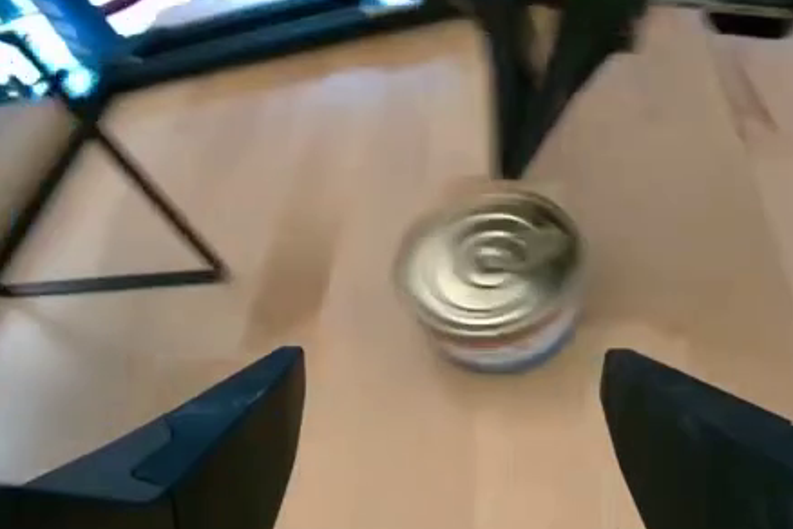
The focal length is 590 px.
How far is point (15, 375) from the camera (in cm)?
38.6
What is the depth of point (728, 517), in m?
0.07
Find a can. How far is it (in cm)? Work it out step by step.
Location: (489, 261)
Opposite edges: (424, 326), (578, 233)
Span in pixels = sqrt((578 - 424)**2 + (326 - 233)**2) = 180 px
True span ~ 8.2 cm
Distance = focal length * true span / span in pixels = 590 * 8.2 / 180 = 26.9 cm
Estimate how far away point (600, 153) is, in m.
0.35
